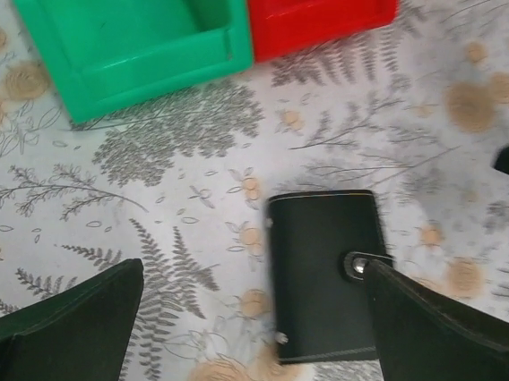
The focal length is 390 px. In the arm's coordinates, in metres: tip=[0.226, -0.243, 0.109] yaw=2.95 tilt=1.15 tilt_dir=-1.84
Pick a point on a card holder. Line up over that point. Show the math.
Card holder: pixel (324, 225)
Going straight down, the gripper lands at: (228, 290)
Error right in the picture ≈ 0.059 m
Error up in the picture ≈ 0.040 m
Picture right, in the arm's axes = (cos(yaw), sin(yaw)) = (cos(2.95), sin(2.95)) = (-0.982, 0.190)
Picture up, in the arm's axes = (-sin(yaw), cos(yaw)) = (-0.190, -0.982)
Move = error right × picture right + error up × picture up = 0.059 × (-0.982, 0.190) + 0.040 × (-0.190, -0.982) = (-0.066, -0.028) m
Goal = tip + move = (0.226, -0.243) + (-0.066, -0.028) = (0.160, -0.271) m
Distance to move = √((-0.066)² + (-0.028)²) = 0.072 m
Already lined up (within 0.02 m)? 0.072 ≥ 0.02, so no
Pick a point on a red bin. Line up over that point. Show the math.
Red bin: pixel (295, 24)
Going straight down, the gripper lands at: (228, 290)
Error right in the picture ≈ 0.036 m
Error up in the picture ≈ 0.171 m
Picture right, in the arm's axes = (cos(yaw), sin(yaw)) = (cos(2.95), sin(2.95)) = (-0.982, 0.190)
Picture up, in the arm's axes = (-sin(yaw), cos(yaw)) = (-0.190, -0.982)
Move = error right × picture right + error up × picture up = 0.036 × (-0.982, 0.190) + 0.171 × (-0.190, -0.982) = (-0.068, -0.161) m
Goal = tip + move = (0.226, -0.243) + (-0.068, -0.161) = (0.158, -0.404) m
Distance to move = √((-0.068)² + (-0.161)²) = 0.175 m
Already lined up (within 0.02 m)? 0.175 ≥ 0.02, so no
